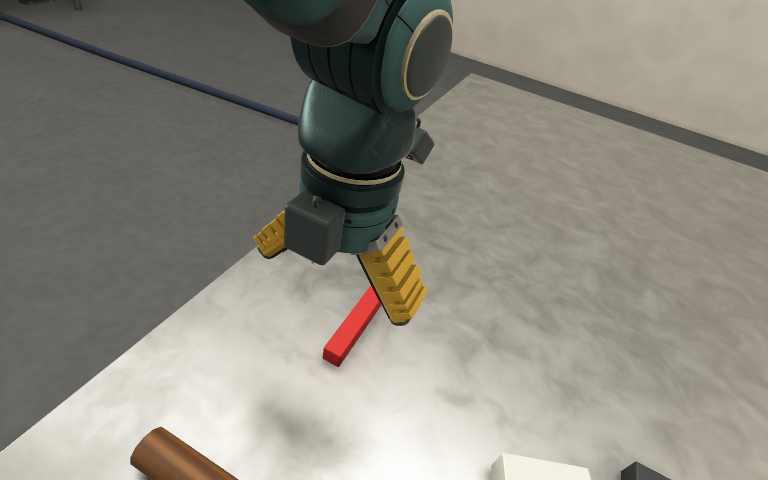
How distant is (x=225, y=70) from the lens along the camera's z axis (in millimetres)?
3204

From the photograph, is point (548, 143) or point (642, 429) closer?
point (642, 429)

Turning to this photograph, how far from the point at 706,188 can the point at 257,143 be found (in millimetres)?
2195

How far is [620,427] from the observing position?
0.484 metres

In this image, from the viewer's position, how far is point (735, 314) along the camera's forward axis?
68.4cm

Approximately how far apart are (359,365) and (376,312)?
3.39 inches

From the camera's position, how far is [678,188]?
102.3cm

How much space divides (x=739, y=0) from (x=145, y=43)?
5.101m

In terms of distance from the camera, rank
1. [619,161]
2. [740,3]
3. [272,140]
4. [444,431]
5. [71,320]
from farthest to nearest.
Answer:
[740,3]
[272,140]
[71,320]
[619,161]
[444,431]

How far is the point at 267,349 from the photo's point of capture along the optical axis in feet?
1.571

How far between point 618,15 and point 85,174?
4.612 meters

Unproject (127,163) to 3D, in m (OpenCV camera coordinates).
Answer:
(-1.333, -0.398, 2.082)

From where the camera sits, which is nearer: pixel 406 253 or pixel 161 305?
pixel 406 253

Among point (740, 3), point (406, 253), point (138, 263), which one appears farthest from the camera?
point (740, 3)

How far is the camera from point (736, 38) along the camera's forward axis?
3.621 meters

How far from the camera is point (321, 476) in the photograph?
1.271ft

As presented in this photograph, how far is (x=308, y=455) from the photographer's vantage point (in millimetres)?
399

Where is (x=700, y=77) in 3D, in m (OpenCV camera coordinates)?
(3.064, -1.573, 3.876)

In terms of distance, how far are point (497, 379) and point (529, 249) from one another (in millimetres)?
292

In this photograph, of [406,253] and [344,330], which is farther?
[344,330]

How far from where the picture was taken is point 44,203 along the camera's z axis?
5.790ft

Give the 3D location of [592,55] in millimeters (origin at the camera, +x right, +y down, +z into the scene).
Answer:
(2168, -1919, 4164)

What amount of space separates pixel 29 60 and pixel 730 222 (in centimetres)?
389.5
